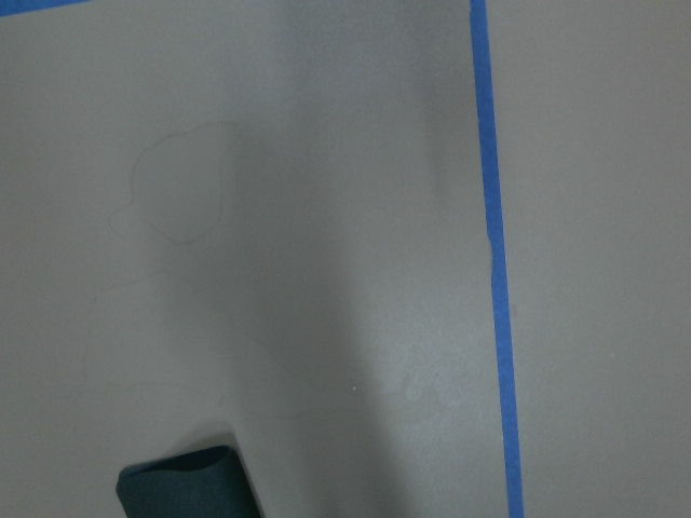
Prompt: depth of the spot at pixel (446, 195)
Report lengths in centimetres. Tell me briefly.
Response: 30.8 centimeters from the camera.

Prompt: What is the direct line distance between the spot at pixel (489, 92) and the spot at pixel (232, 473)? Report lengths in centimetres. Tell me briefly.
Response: Roughly 29.2 centimeters.

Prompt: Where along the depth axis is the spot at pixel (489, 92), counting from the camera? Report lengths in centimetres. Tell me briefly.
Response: Looks like 29.7 centimeters.

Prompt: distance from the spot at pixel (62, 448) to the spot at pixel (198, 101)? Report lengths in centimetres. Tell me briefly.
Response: Around 26.2 centimeters.

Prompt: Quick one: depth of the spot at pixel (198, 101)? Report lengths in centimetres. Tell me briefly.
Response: Around 31.2 centimeters.

